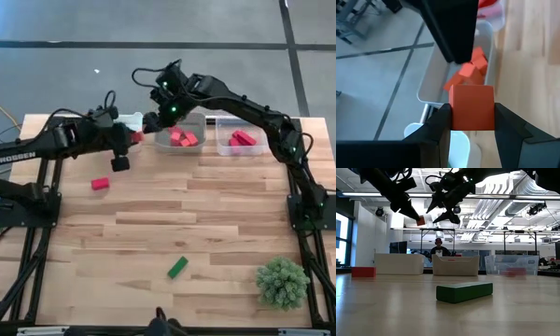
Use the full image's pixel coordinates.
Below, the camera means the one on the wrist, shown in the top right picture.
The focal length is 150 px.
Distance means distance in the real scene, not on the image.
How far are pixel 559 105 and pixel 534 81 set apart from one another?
0.062 meters

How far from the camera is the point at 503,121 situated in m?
0.080

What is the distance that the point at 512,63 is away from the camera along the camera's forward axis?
1.088ft

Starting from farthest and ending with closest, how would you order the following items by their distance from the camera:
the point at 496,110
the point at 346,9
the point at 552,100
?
the point at 346,9
the point at 552,100
the point at 496,110

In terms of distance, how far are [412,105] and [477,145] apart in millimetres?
1367

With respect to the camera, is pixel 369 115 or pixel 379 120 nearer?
pixel 379 120

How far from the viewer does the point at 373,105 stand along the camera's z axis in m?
1.908

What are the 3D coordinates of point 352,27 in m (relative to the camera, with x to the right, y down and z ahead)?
(-1.708, -1.019, 2.822)

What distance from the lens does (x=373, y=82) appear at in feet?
7.103

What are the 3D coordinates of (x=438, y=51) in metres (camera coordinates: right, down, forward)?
(-0.023, -0.080, 0.378)

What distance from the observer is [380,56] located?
2.405 meters

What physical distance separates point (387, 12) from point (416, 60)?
6.022 ft

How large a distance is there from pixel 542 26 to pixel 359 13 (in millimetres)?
3512

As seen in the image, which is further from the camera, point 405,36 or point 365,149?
point 405,36

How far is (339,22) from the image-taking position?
2.622 meters

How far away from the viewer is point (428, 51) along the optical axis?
188.9 centimetres

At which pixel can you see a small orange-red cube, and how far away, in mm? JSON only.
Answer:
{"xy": [471, 107], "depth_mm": 97}

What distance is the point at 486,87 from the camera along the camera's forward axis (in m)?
0.100
